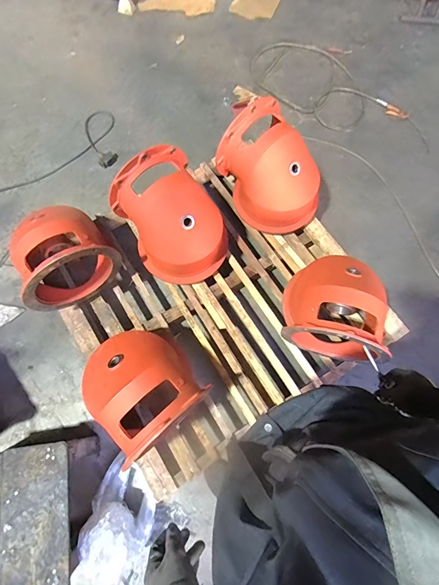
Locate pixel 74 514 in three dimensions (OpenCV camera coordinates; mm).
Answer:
(-475, 731, 1130)

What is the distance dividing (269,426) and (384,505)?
398 mm

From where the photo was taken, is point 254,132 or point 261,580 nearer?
point 261,580

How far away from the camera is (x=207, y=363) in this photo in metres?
1.399

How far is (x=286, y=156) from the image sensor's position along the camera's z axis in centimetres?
126.4

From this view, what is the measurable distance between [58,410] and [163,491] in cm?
54.0

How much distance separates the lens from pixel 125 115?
1.905 metres

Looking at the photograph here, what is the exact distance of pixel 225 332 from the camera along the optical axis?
1.436m

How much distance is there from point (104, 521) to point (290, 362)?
2.846ft

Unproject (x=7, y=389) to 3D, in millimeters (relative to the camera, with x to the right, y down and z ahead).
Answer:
(-848, 387, 1375)

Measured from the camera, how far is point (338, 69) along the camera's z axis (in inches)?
81.71

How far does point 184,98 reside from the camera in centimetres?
189.8

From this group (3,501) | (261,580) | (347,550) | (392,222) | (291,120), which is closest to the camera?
(347,550)

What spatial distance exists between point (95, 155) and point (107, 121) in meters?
0.258

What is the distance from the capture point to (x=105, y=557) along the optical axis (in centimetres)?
102.8

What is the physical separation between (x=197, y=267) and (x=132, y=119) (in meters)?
1.101

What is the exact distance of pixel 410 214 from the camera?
1.682 m

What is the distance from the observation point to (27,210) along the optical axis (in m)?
1.699

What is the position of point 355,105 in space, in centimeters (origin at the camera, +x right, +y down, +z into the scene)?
(81.2, -111.5, 204.0)

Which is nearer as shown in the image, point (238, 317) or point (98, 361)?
point (98, 361)

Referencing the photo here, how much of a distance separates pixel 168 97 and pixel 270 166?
0.993 metres

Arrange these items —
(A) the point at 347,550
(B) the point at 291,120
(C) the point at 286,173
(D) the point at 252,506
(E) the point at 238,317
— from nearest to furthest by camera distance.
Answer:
(A) the point at 347,550, (D) the point at 252,506, (C) the point at 286,173, (E) the point at 238,317, (B) the point at 291,120

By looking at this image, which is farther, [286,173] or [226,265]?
[226,265]
